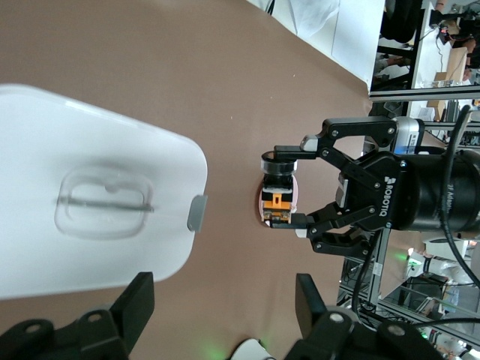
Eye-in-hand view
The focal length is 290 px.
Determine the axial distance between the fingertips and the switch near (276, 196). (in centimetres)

11.7

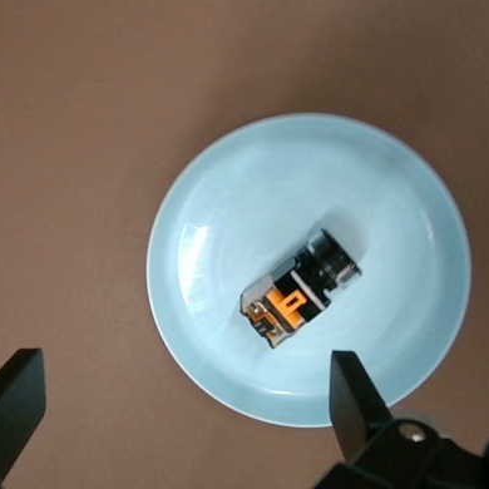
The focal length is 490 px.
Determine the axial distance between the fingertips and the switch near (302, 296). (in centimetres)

10.0

